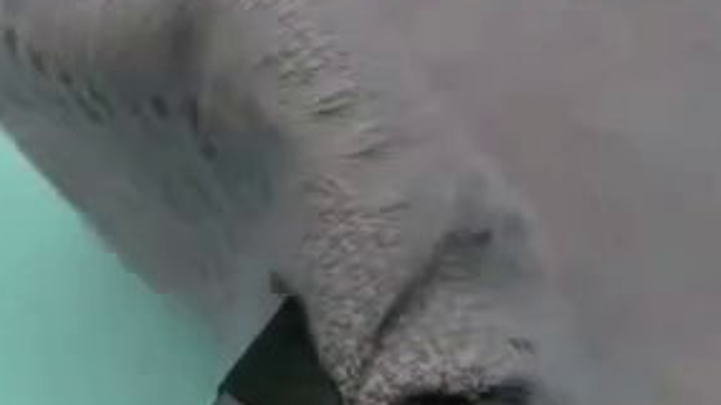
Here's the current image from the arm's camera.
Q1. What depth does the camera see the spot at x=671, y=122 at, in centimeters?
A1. I'd estimate 34.8 cm.

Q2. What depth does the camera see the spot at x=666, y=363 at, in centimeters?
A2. I'd estimate 30.0 cm.

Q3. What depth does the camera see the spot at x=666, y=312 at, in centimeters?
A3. I'd estimate 30.8 cm.

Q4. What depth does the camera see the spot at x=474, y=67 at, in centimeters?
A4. I'd estimate 36.7 cm.

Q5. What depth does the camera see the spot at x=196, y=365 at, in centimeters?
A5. I'd estimate 30.9 cm.

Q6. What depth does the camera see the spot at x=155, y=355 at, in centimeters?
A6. I'd estimate 31.1 cm.

